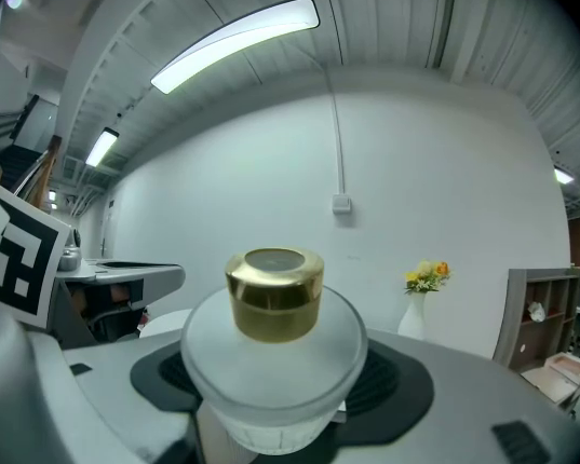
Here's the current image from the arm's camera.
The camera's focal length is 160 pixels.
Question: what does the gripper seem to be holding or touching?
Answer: it's hard to tell, but a frosted container with a shiny gold top is right in front of the camera.

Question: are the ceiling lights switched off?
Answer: no, they're on

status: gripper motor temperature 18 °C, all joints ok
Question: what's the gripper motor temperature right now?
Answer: the gripper motor is at 18 °c.

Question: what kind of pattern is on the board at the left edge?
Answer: it has a blocky black and white pattern, like a printed marker.

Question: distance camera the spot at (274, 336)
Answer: 6.4cm

